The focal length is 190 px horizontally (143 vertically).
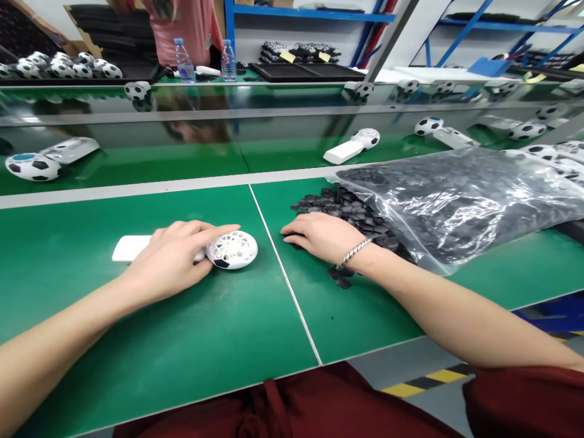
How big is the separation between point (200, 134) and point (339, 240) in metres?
1.37

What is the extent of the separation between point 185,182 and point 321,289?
0.32 meters

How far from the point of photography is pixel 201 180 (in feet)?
1.08

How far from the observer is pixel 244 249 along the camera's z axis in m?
0.22

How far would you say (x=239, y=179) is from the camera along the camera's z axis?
348 millimetres

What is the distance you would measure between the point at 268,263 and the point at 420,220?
23.7 cm

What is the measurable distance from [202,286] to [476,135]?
1058 mm

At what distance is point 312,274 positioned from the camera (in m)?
0.27

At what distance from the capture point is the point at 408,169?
1.212ft

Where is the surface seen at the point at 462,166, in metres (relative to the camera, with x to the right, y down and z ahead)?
(0.286, -0.120, 0.378)

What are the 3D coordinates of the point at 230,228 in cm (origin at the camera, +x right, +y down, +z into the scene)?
(-7.6, 1.5, 22.5)

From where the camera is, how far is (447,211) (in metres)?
0.32

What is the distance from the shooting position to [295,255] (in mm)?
282

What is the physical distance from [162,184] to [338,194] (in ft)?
1.05

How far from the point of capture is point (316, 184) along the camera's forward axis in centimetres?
39.8

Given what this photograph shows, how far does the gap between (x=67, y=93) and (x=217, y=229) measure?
1.05 meters

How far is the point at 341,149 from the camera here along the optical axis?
0.46 meters

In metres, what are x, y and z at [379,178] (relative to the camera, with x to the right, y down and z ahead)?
(0.148, -0.093, 0.359)
